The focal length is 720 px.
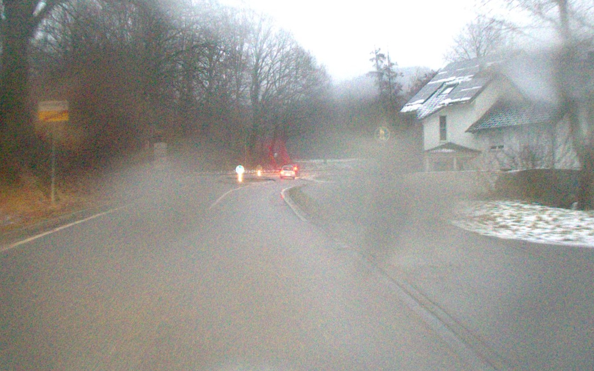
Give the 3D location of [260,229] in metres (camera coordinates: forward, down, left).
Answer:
(17.28, 1.00, 0.88)

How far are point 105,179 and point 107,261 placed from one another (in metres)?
23.6

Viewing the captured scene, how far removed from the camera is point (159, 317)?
721 centimetres

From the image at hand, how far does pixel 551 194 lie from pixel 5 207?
17943 millimetres

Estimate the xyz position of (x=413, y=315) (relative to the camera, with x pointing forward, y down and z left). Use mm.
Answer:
(7558, 1276, -1193)

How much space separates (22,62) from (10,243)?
6368 millimetres

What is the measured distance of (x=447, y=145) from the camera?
6134 centimetres

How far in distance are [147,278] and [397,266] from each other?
386 centimetres

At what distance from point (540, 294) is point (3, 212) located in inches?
492

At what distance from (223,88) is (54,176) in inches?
1445

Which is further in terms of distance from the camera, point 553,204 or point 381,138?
point 381,138

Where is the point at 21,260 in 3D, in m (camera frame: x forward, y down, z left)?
(10.85, 1.10, 4.21)

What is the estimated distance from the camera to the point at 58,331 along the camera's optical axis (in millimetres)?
6492

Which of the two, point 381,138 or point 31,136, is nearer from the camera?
point 31,136

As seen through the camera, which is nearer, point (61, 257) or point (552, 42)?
point (61, 257)

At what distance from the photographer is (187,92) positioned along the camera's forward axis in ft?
195

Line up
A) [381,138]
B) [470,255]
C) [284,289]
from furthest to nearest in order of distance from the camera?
[381,138] → [470,255] → [284,289]

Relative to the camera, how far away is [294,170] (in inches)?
3103

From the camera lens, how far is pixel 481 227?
17.5 meters

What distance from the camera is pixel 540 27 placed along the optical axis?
25245 millimetres

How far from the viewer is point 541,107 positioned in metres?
29.6

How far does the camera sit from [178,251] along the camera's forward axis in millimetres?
12445

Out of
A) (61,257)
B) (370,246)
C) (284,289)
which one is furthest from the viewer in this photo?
(370,246)
